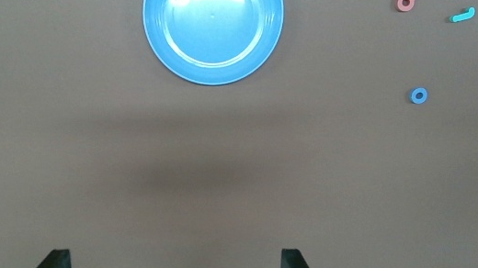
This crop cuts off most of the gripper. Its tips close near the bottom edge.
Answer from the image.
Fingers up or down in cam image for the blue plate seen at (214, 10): Up
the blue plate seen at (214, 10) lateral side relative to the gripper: Right
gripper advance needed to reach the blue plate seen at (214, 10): 36.8 cm
